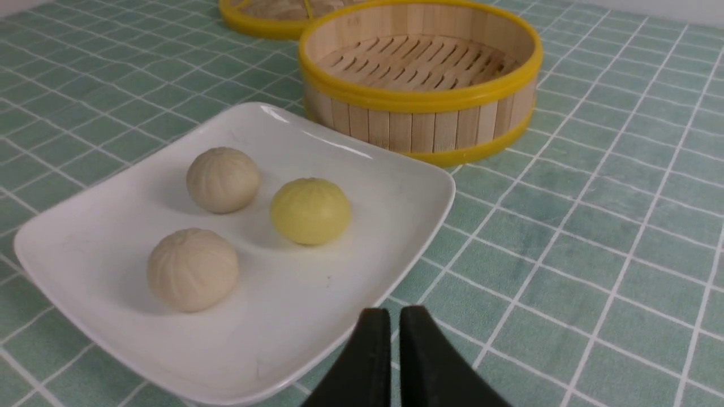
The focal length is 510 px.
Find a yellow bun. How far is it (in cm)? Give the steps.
Location: (310, 210)
Endpoints: (270, 211), (350, 211)
Apparent span = 350 - 270 = 80 px
Actual span ≈ 5.5 cm
Depth = focal length · actual span / apparent span = 510 · 5.5 / 80 = 35.1 cm
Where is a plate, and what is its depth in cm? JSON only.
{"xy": [227, 354], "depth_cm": 29.5}
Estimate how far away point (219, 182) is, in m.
0.370
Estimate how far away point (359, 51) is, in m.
0.561
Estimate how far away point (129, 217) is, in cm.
39.3
